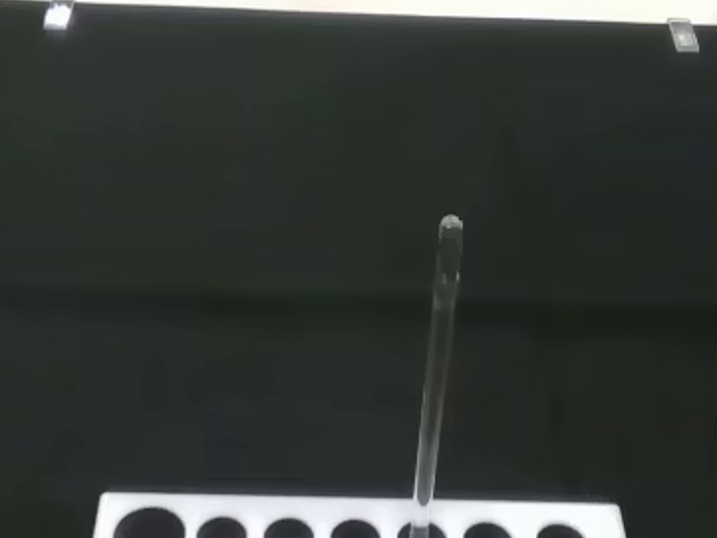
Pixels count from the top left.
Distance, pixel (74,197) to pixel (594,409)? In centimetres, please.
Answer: 36.3 cm
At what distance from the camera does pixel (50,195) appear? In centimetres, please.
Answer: 80.0 cm
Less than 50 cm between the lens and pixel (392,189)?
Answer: Nope
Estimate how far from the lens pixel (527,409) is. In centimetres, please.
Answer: 68.6 cm
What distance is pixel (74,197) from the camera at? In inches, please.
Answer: 31.5 in
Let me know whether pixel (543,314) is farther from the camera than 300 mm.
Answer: Yep
